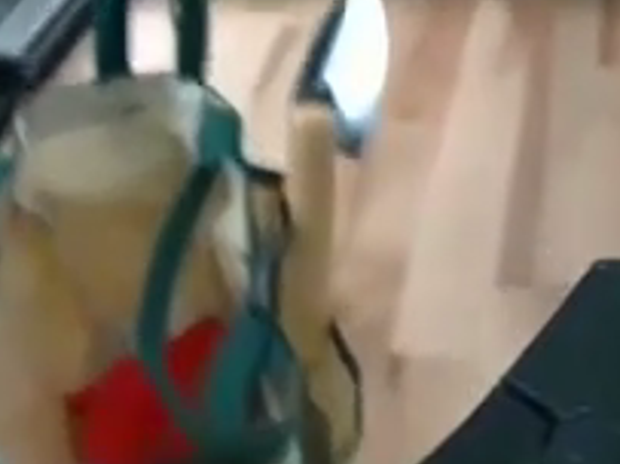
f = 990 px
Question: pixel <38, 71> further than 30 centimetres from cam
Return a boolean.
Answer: True

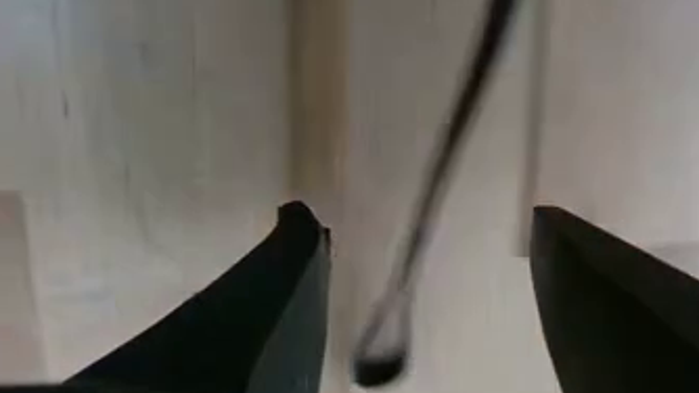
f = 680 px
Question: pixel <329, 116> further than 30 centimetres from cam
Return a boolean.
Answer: False

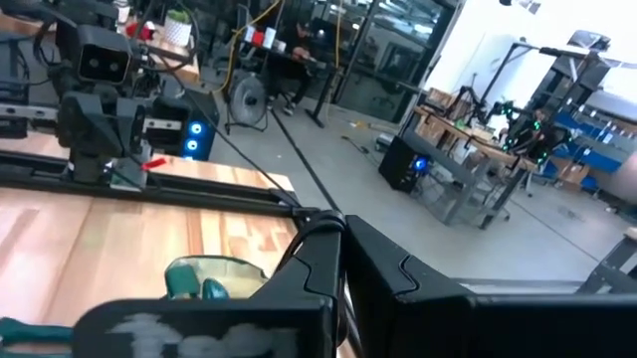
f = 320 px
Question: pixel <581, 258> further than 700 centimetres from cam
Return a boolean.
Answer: False

